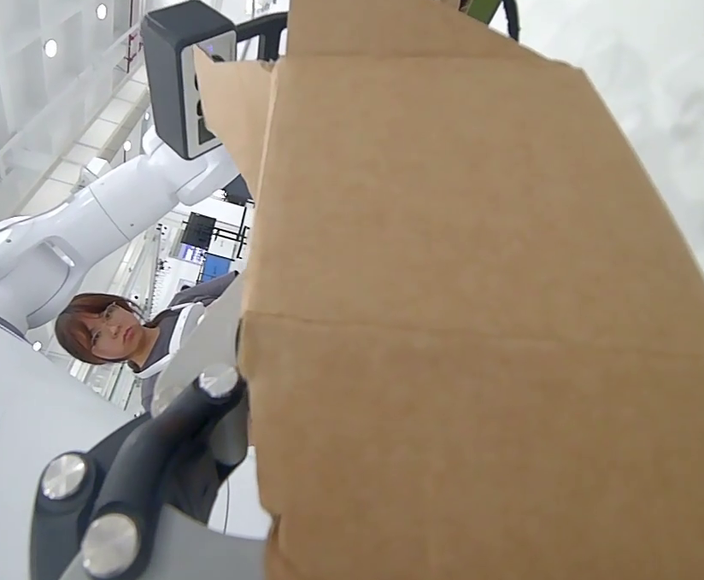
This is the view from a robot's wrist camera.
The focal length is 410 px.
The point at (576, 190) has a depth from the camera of 3.0 inches.
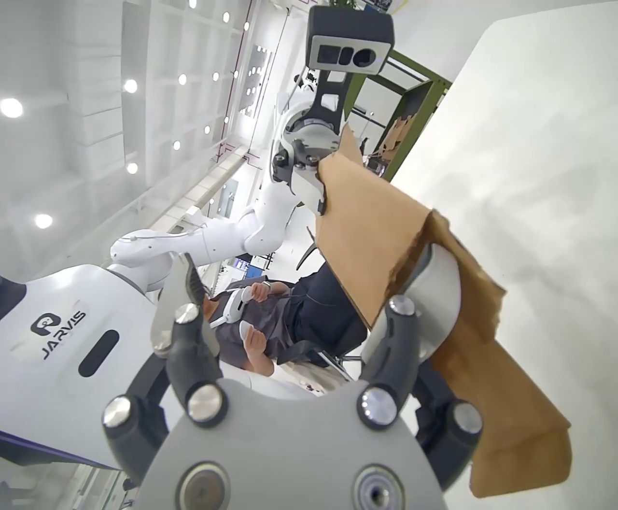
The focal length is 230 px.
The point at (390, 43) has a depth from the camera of 6.5 inches.
